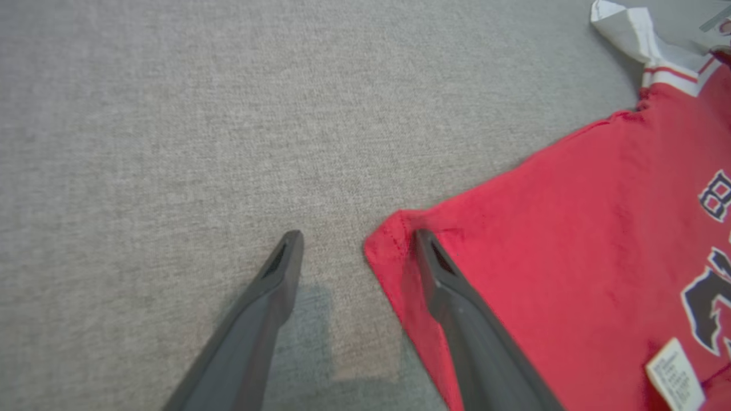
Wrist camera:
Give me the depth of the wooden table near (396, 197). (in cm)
I don't see the wooden table anywhere in the frame.
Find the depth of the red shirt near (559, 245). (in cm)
Estimated at 13.0 cm.
